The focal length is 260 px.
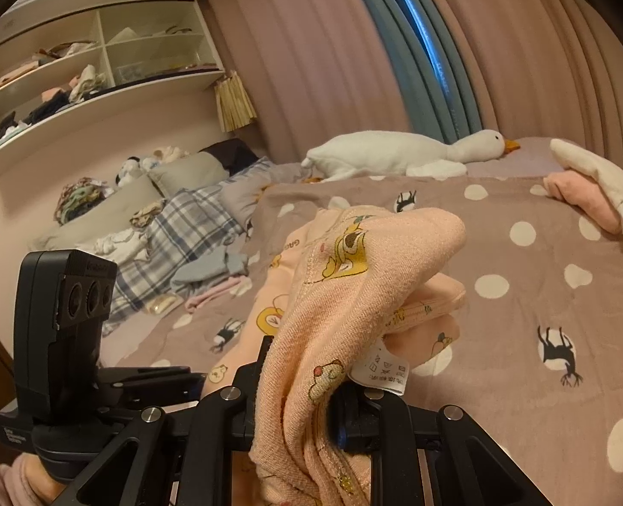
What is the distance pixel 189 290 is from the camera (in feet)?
2.19

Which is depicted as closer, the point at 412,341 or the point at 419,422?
the point at 419,422

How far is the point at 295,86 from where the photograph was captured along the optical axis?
137.6cm

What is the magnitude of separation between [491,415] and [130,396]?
333 mm

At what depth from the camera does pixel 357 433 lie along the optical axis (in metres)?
0.06

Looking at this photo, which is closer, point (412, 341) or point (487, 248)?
point (412, 341)

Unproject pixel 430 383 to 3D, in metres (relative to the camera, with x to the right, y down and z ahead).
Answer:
(0.149, 0.157, 0.272)

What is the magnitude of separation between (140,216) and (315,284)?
114.4cm

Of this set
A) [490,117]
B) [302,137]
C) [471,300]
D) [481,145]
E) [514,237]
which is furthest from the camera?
[302,137]

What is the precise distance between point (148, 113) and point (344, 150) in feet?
4.36

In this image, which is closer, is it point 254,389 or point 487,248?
point 254,389

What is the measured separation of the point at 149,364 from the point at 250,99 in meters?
1.65

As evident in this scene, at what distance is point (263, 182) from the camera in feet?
3.78

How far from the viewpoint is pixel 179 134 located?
4.676ft

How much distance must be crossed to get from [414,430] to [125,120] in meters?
1.81

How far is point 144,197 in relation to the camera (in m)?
1.11

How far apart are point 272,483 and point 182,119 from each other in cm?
188.3

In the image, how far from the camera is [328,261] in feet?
0.30

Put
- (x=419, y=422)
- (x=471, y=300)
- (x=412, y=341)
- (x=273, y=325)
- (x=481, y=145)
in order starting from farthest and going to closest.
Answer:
(x=481, y=145), (x=471, y=300), (x=273, y=325), (x=412, y=341), (x=419, y=422)

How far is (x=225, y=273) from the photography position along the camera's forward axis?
70.7 cm

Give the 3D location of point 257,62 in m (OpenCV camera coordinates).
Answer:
(-0.328, -1.242, 1.358)

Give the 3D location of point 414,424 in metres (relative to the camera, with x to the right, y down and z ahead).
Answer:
(0.031, 0.050, 0.062)

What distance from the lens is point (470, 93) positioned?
2.933 feet
